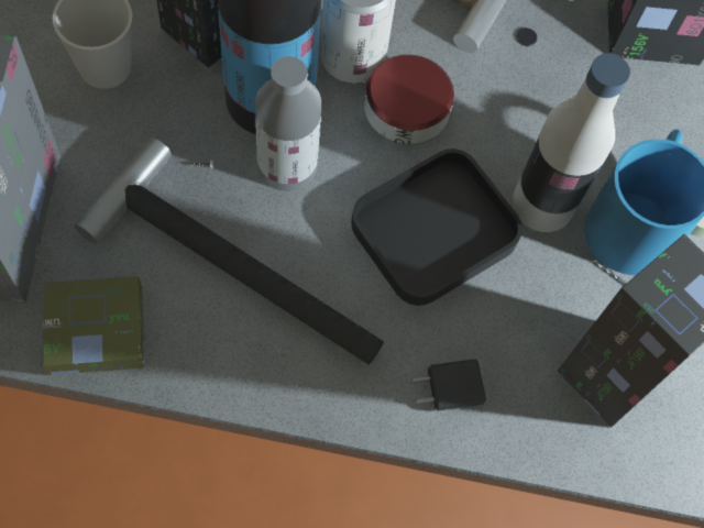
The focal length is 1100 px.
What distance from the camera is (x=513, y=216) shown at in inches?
40.22

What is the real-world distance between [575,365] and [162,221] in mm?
389

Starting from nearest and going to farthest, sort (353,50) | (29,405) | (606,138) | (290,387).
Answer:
(606,138)
(290,387)
(353,50)
(29,405)

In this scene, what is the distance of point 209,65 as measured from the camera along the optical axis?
42.70 inches

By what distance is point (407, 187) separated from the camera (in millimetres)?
1047

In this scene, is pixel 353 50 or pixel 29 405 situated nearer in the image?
pixel 353 50

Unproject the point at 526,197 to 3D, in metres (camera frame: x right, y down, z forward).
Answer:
(0.160, -0.061, 1.007)

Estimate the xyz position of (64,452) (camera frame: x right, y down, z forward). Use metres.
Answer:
(-0.481, 0.316, 1.840)

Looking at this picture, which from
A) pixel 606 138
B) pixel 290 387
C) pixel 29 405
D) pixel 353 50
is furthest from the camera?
pixel 29 405

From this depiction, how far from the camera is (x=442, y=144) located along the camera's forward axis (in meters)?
1.071

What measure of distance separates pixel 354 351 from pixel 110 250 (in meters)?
0.244

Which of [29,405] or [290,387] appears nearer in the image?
[290,387]

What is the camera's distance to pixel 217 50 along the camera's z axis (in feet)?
3.528

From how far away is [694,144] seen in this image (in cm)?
108.9

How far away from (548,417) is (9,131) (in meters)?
0.515

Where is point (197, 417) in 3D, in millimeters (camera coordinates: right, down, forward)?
(-134, 133, 951)

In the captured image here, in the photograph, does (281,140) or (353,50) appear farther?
(353,50)

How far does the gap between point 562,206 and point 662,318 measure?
21.8 cm

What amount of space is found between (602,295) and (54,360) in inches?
19.46

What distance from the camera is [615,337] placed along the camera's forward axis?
857mm

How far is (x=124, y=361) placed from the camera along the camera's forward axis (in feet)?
3.087

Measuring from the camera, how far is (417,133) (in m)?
1.046

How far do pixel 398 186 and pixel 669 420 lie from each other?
32.6 cm
